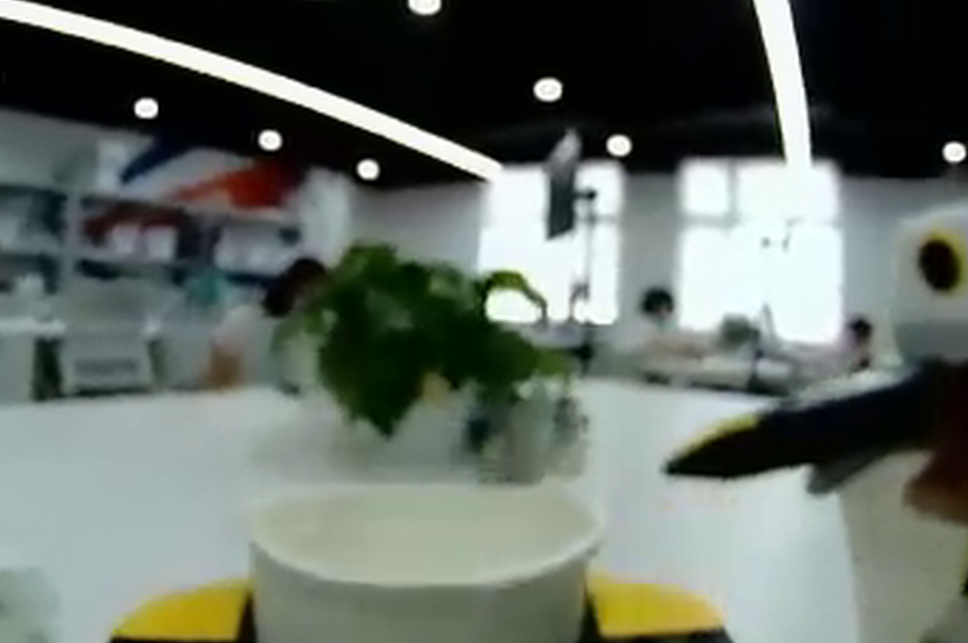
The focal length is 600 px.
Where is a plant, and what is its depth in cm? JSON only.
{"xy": [399, 325], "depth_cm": 69.8}
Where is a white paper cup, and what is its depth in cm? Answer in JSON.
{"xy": [416, 607], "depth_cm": 7.8}
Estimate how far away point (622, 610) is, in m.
0.093
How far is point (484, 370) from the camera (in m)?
0.769
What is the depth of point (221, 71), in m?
3.822
